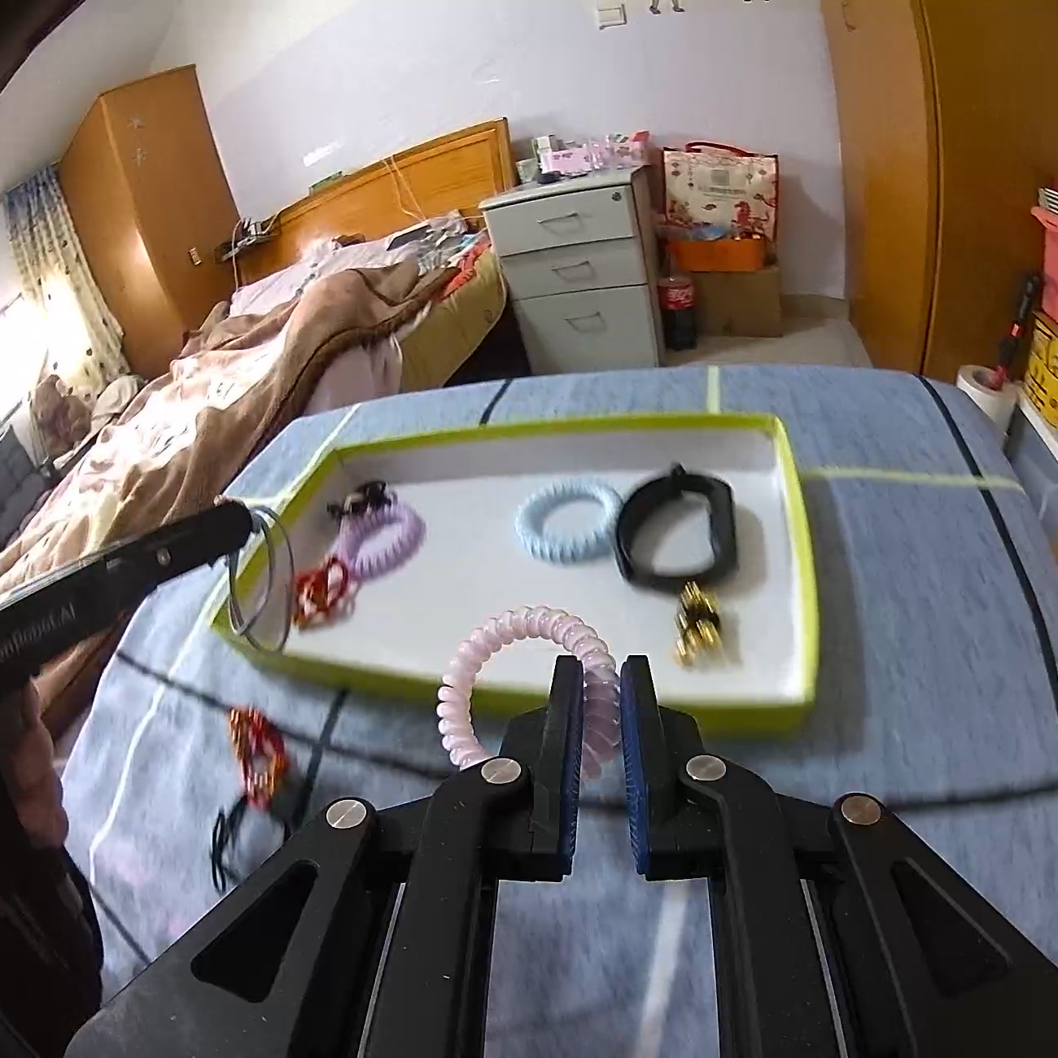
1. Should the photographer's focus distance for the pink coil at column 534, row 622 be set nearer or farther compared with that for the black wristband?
nearer
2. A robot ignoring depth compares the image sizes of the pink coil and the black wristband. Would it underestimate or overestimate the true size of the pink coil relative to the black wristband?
overestimate
